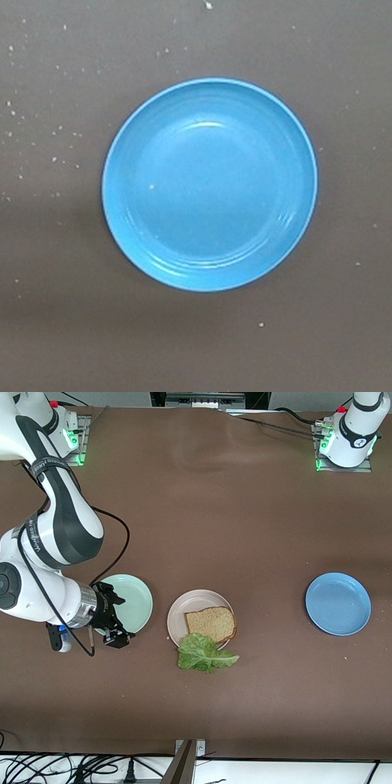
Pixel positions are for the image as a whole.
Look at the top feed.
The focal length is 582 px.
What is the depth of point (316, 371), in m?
0.623
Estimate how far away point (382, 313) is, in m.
0.602
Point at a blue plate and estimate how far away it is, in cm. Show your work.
Pixel: (210, 184)
Edges: (102, 184), (317, 184)
Size in pixels = 317 - 102 = 215 px
Real size ≈ 19.9 cm
Distance from the camera = focal length · real size / size in pixels = 582 · 19.9 / 215 = 53.9 cm
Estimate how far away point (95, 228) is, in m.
0.571
